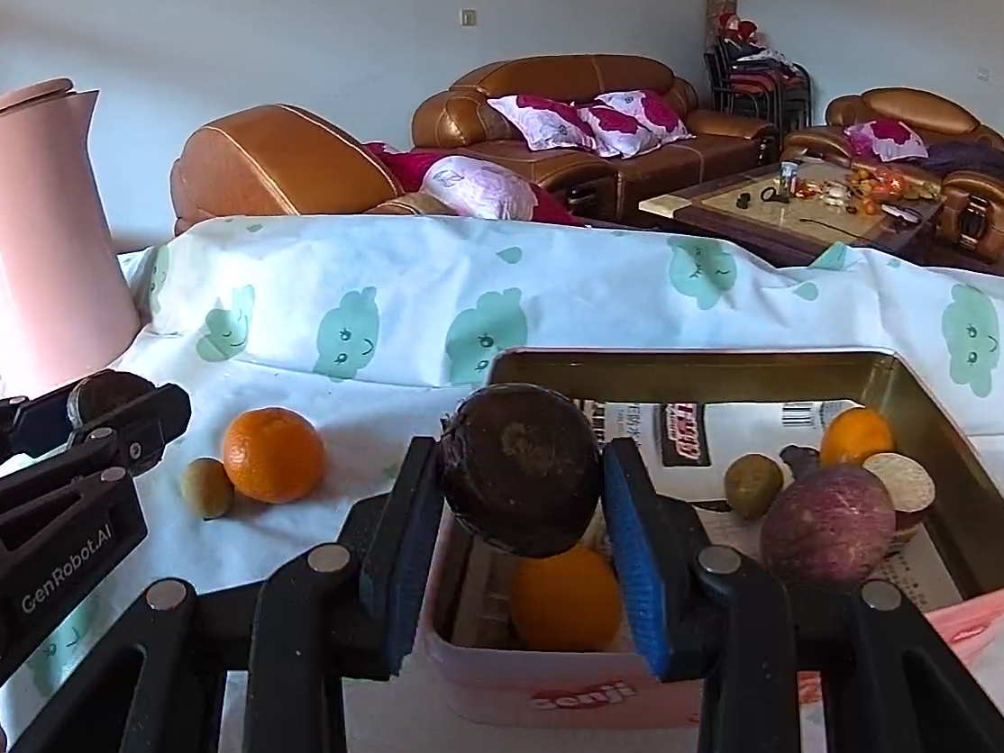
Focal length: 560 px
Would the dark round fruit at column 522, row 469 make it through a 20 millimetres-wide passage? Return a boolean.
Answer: false
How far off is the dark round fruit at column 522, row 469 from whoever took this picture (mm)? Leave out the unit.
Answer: 110
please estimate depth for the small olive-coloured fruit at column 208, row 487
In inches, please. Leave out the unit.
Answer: 8.2
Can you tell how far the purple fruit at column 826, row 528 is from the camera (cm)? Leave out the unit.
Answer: 14.3
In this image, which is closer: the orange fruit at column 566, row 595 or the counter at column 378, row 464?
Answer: orange fruit
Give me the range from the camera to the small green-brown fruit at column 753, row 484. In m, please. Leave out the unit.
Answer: 0.195
